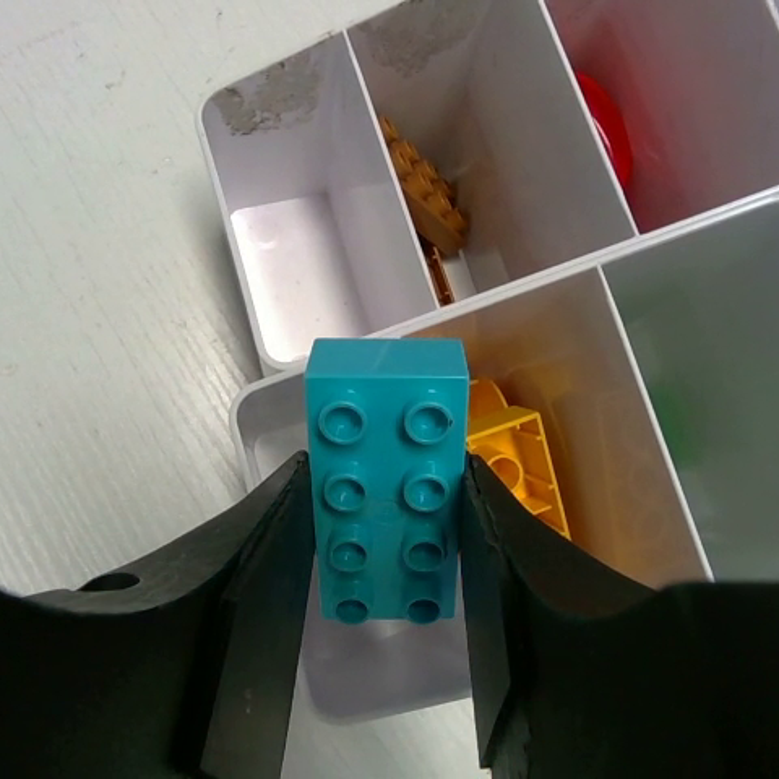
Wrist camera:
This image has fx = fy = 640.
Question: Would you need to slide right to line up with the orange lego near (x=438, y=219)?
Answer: Yes

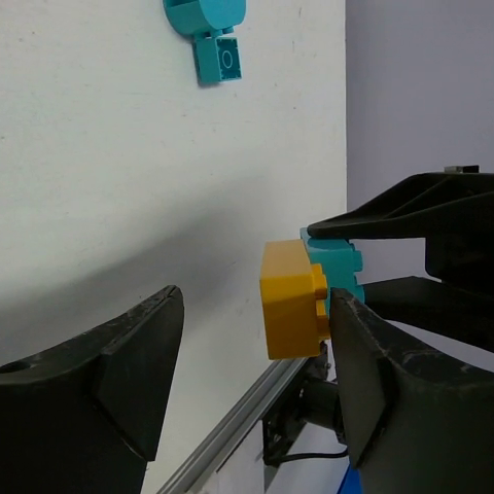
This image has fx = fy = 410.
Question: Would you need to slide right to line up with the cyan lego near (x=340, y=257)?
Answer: Yes

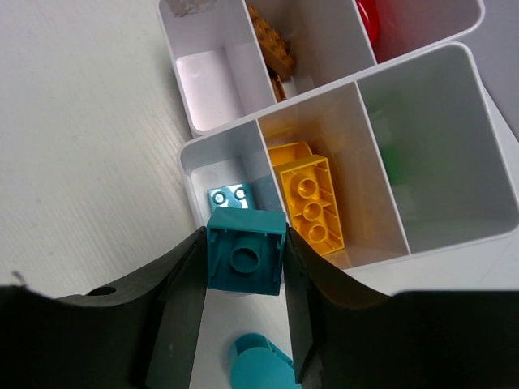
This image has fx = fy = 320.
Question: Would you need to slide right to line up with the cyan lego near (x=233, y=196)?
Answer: No

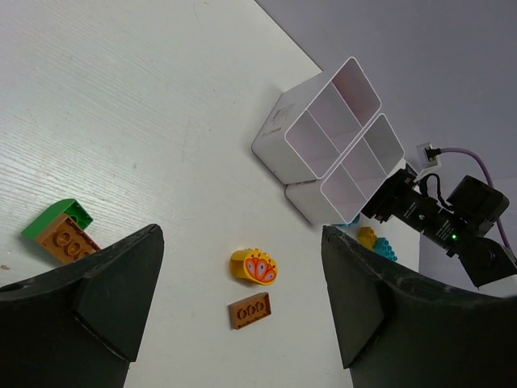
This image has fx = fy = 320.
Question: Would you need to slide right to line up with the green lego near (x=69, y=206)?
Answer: No

